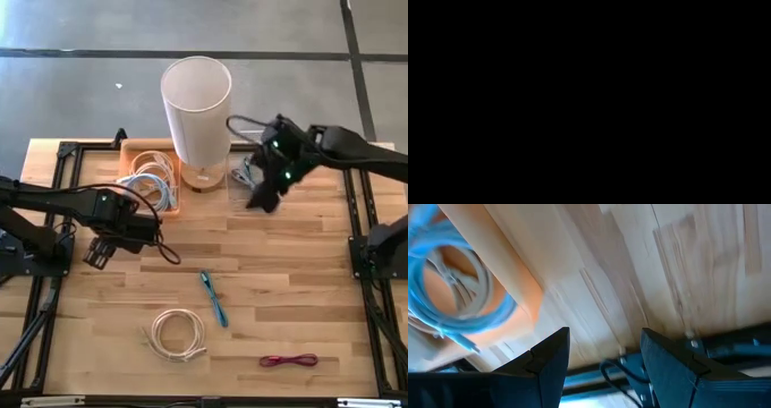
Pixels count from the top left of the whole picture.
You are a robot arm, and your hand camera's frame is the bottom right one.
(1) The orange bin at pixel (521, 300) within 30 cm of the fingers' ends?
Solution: Yes.
